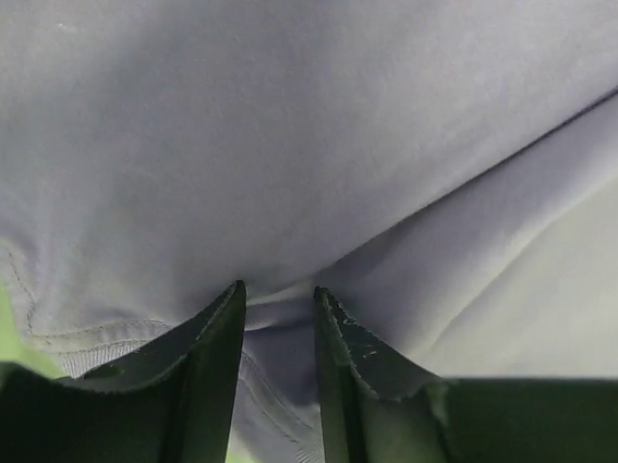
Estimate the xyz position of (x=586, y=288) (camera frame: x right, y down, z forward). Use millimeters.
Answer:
(117, 24, 181)

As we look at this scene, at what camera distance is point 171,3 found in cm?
10.3

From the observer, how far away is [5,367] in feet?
0.11

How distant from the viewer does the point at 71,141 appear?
11.9 cm

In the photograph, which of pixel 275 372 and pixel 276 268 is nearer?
pixel 276 268

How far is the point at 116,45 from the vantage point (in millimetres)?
107

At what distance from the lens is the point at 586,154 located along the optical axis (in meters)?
0.15

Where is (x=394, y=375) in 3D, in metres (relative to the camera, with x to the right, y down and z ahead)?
(0.015, 0.025, 0.075)

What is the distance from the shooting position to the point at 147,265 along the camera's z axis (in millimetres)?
141

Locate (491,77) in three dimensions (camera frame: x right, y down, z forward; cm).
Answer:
(5.4, -4.6, 13.0)

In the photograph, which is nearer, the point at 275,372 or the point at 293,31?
the point at 293,31

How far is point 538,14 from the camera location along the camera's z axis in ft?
0.40

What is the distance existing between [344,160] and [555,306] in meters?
0.12

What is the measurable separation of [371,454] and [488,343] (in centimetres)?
15.7

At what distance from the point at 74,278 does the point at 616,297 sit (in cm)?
21.6

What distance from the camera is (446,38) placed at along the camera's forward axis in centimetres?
12.1

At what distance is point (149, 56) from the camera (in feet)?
0.36

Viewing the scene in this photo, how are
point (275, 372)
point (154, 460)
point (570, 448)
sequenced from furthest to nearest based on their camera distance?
point (275, 372) > point (154, 460) > point (570, 448)

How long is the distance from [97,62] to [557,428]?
122 mm

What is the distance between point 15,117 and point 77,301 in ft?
0.20

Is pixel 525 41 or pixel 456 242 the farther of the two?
pixel 456 242

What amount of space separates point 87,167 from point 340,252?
8.5 centimetres

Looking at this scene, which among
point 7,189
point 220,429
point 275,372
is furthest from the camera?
point 275,372
